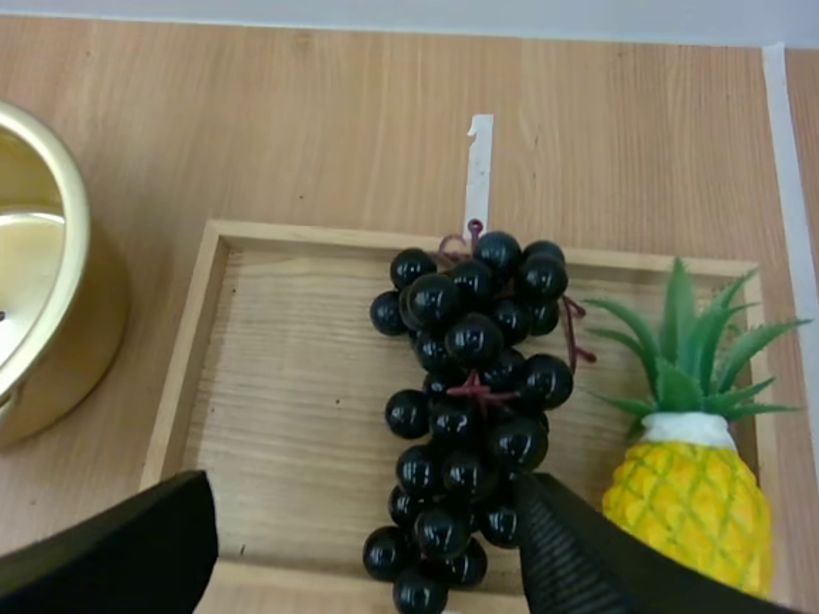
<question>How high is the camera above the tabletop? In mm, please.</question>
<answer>The camera is at 256 mm.</answer>
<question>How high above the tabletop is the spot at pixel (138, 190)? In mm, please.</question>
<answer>Its height is 0 mm.</answer>
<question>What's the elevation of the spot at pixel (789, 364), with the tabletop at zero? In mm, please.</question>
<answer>It's 0 mm up.</answer>
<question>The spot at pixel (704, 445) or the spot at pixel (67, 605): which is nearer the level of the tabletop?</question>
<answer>The spot at pixel (704, 445) is lower.</answer>
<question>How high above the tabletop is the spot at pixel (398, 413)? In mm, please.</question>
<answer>Its height is 34 mm.</answer>
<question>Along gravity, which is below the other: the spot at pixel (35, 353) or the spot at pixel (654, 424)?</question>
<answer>It's the spot at pixel (654, 424).</answer>
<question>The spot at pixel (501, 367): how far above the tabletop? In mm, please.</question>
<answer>Its height is 53 mm.</answer>
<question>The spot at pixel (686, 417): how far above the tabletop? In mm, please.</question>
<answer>It's 57 mm up.</answer>
